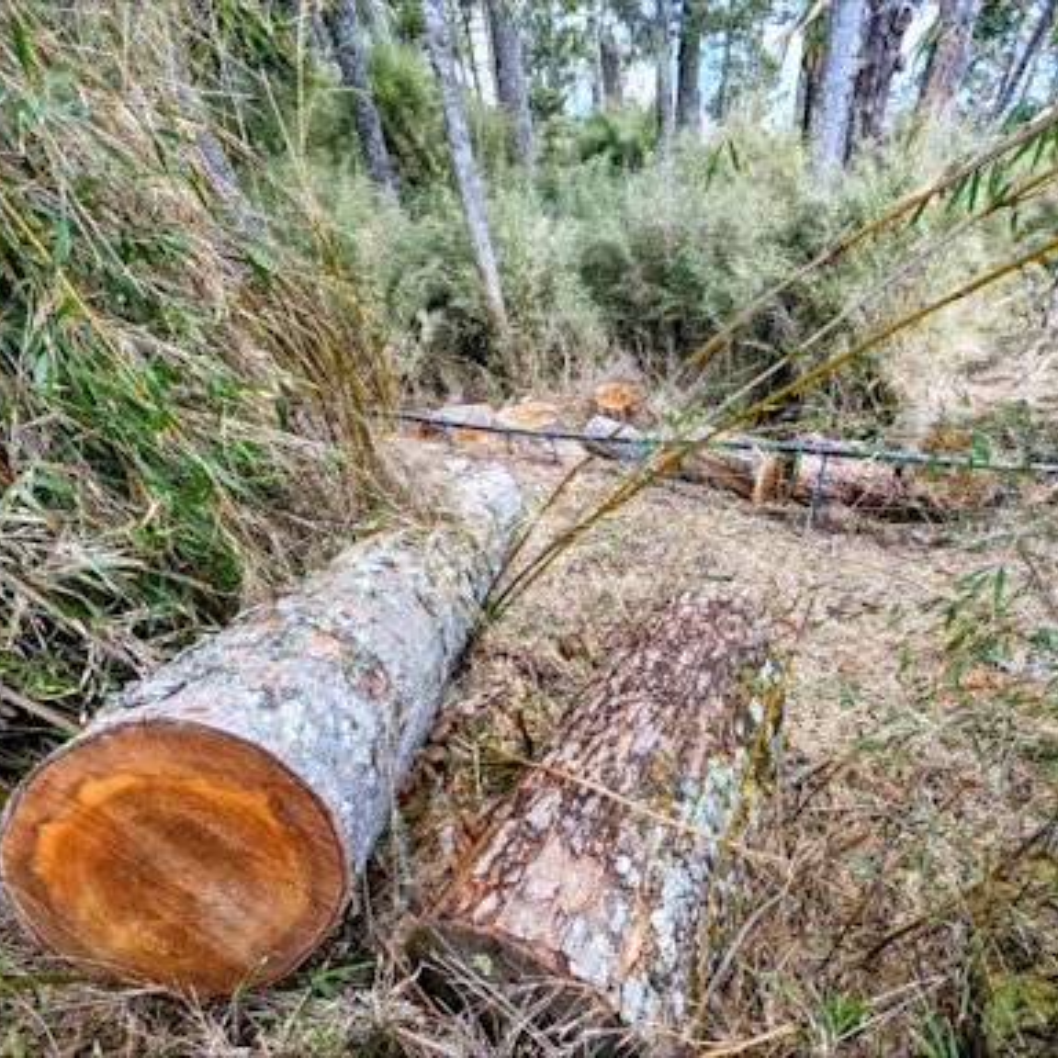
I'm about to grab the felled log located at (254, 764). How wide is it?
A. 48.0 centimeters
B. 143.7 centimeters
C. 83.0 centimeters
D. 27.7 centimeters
A

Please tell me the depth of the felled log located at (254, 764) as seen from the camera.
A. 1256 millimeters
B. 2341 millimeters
A

